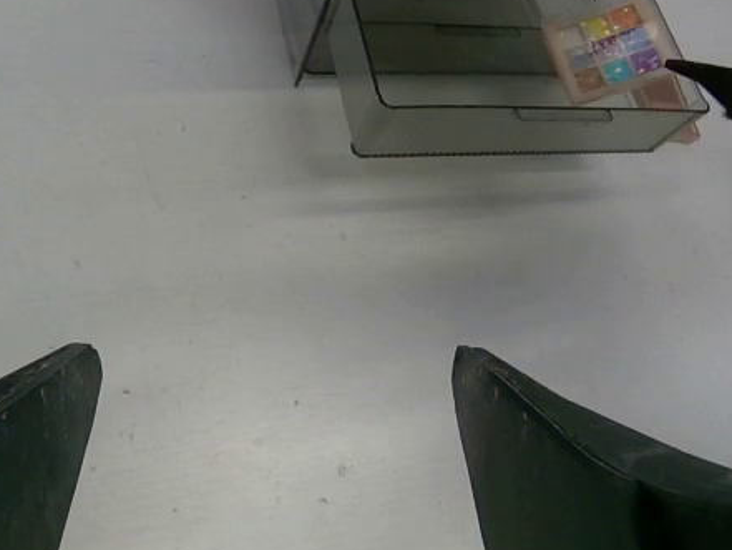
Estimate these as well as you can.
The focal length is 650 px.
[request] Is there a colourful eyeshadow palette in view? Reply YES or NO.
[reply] YES
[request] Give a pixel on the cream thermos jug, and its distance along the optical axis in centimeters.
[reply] I can't answer that: there isn't a cream thermos jug in the photo.
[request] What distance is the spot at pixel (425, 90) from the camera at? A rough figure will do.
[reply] 52 centimeters
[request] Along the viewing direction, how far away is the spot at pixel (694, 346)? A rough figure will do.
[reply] 49 centimeters
